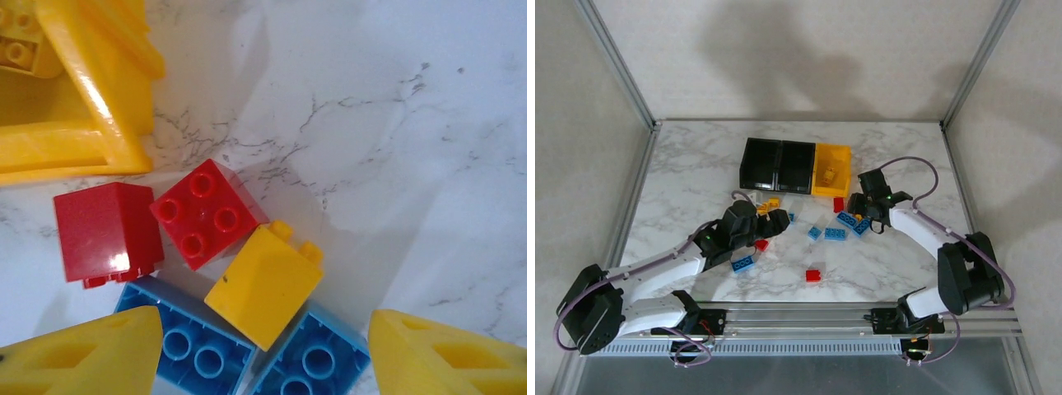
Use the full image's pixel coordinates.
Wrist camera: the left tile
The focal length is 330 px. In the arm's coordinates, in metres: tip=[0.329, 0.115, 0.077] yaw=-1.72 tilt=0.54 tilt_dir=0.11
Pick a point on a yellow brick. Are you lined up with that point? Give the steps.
Yellow brick: pixel (263, 284)
Going straight down, the gripper lands at: (278, 301)
Gap right in the image ≈ -0.006 m
Gap up in the image ≈ 0.006 m
Image right, in the arm's axes = (cos(yaw), sin(yaw)) = (cos(-1.72), sin(-1.72)) = (-0.149, -0.989)
Image up, in the arm's axes = (-sin(yaw), cos(yaw)) = (0.989, -0.149)
Move = gap right × image right + gap up × image up = -0.006 × (-0.149, -0.989) + 0.006 × (0.989, -0.149) = (0.007, 0.005) m
New position = tip + move = (0.329, 0.115) + (0.007, 0.005) = (0.336, 0.120) m
Distance to move = √(0.007² + 0.005²) = 0.009 m
Lined up (within 0.02 m)? 0.009 < 0.02, so yes
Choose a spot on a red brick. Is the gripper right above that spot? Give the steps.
Red brick: pixel (204, 212)
Going straight down, the gripper lands at: (278, 301)
Gap right in the image ≈ -0.027 m
Gap up in the image ≈ 0.034 m
Image right, in the arm's axes = (cos(yaw), sin(yaw)) = (cos(-1.72), sin(-1.72)) = (-0.149, -0.989)
Image up, in the arm's axes = (-sin(yaw), cos(yaw)) = (0.989, -0.149)
Move = gap right × image right + gap up × image up = -0.027 × (-0.149, -0.989) + 0.034 × (0.989, -0.149) = (0.038, 0.022) m
New position = tip + move = (0.329, 0.115) + (0.038, 0.022) = (0.367, 0.137) m
Distance to move = √(0.038² + 0.022²) = 0.044 m
Lined up (within 0.02 m)? 0.044 ≥ 0.02, so no
